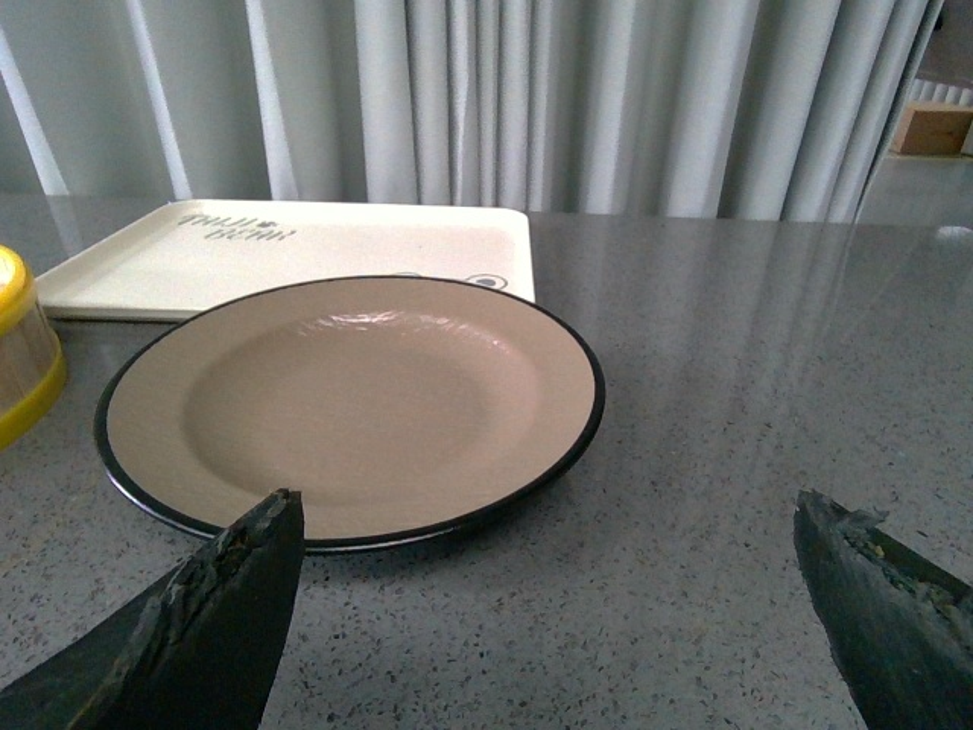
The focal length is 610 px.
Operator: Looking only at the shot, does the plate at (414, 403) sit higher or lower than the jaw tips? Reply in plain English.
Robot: In the shot, the plate at (414, 403) appears higher than the jaw tips.
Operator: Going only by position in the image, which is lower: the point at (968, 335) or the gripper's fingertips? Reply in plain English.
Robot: The gripper's fingertips are lower in the image.
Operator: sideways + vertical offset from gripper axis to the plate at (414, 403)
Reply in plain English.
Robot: The alignment correction needed for the plate at (414, 403) in the tool frame is 47 mm to the left and 105 mm down.
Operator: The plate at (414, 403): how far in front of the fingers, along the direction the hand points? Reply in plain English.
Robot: The gripper's remaining advance to be level with the plate at (414, 403) is 194 mm.
